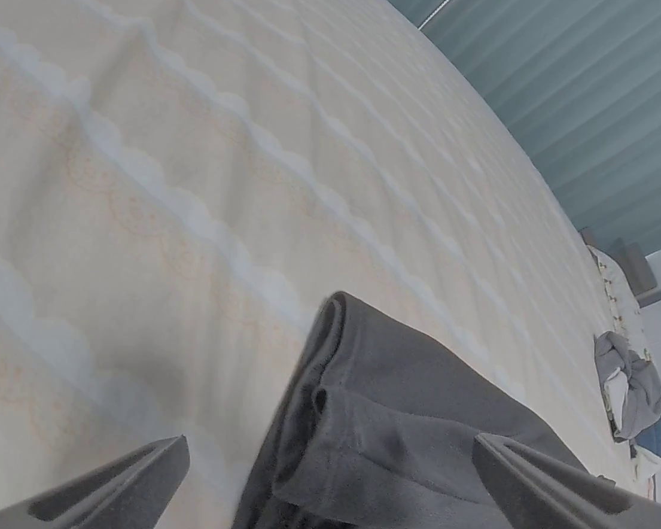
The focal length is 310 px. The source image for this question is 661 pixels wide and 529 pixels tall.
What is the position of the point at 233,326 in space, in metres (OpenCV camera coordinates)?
(-0.040, 0.025, 0.122)

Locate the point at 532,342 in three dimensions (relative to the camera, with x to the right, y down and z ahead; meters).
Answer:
(0.223, 0.082, 0.298)

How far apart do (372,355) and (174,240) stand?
102mm

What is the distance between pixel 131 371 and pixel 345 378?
0.085 meters

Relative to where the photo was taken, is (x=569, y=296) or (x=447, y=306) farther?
(x=569, y=296)

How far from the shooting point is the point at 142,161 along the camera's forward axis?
0.127 meters

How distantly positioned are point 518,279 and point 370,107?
26.1 centimetres

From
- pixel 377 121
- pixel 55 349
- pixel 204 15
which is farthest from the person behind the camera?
pixel 377 121

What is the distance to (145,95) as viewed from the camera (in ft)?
0.468

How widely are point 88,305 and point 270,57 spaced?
235 mm

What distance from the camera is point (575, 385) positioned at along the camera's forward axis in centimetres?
34.9

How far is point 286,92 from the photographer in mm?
219

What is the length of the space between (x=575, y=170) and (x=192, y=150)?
1666 mm

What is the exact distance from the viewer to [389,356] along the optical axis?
0.488 ft

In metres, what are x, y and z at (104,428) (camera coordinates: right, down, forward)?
(-0.073, 0.051, 0.078)

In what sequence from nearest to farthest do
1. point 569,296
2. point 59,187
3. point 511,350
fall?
point 59,187 → point 511,350 → point 569,296

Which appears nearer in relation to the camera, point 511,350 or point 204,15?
point 204,15

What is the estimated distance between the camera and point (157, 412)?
3.55 inches

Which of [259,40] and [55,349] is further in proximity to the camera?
[259,40]

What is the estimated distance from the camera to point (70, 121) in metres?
0.110

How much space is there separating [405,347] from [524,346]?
208 millimetres

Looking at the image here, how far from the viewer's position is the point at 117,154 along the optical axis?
0.121 metres

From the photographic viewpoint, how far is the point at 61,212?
0.316 feet
